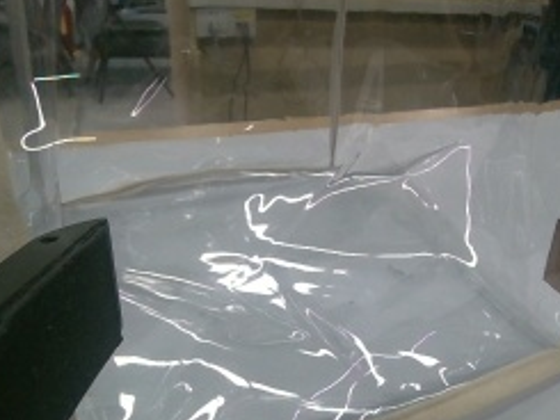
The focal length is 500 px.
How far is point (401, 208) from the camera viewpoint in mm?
339

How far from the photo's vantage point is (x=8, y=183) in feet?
0.372

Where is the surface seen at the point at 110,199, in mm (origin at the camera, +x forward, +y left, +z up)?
(338, 112, 6)

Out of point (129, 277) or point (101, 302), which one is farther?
point (129, 277)

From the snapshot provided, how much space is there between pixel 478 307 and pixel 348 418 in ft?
0.322

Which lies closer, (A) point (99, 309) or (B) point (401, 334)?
(A) point (99, 309)

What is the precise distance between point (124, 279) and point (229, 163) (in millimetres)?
162

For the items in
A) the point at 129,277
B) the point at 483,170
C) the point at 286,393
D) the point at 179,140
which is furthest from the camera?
the point at 179,140

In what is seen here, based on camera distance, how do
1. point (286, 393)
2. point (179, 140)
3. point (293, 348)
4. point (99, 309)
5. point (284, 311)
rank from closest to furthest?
point (99, 309)
point (286, 393)
point (293, 348)
point (284, 311)
point (179, 140)

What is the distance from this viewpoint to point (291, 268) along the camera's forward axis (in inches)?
10.71

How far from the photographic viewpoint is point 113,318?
0.289 feet

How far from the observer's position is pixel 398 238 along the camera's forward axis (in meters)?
0.303

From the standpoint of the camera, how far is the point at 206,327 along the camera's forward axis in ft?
0.752

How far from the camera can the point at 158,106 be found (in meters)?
0.443

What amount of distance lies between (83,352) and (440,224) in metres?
0.279

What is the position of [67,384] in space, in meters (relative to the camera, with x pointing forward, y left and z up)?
(0.073, 0.031, -0.026)

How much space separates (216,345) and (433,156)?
0.947 ft

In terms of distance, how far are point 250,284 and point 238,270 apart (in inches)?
0.52

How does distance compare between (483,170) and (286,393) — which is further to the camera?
(483,170)

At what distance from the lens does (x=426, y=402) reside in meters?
0.181

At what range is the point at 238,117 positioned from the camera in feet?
1.515

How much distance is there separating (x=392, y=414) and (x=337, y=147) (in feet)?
0.970

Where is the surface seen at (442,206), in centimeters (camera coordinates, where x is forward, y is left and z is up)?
(34.4, -11.4, 0.2)
